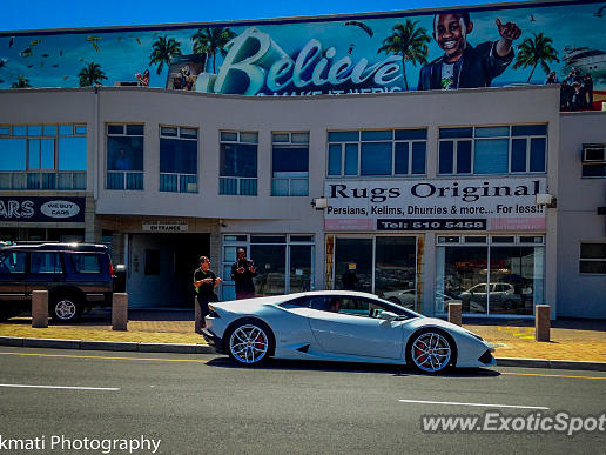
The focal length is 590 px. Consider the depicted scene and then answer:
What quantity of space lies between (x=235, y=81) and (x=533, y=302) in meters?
30.6

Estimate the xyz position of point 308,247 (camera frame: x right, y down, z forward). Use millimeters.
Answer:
(181, 659, 19324)

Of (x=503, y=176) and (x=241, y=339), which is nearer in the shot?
(x=241, y=339)

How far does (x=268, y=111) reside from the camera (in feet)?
64.2

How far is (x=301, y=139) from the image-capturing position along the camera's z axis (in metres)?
19.6

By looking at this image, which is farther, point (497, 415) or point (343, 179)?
point (343, 179)

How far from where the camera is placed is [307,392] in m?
7.32

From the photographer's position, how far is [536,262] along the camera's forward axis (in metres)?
17.7

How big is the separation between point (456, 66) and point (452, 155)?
2398 cm

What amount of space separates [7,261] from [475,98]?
13995 millimetres

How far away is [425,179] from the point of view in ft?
60.3

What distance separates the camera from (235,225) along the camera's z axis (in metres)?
19.7

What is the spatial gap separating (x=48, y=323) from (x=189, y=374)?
721cm

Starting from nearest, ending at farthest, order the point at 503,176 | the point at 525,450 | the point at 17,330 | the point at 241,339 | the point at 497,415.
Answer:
the point at 525,450 < the point at 497,415 < the point at 241,339 < the point at 17,330 < the point at 503,176

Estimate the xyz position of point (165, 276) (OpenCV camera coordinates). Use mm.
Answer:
(-5176, 1855, 22268)

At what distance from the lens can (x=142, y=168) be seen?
19123 millimetres

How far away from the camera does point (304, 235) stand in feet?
63.5

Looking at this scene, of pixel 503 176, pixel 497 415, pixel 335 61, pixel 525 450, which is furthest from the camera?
pixel 335 61

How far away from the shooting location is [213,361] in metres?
9.79

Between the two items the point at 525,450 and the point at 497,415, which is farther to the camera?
the point at 497,415

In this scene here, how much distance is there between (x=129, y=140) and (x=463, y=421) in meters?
16.0

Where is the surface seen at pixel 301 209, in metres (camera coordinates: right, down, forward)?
(-0.05, -0.58, 19.22)

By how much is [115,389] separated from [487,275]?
13443 mm
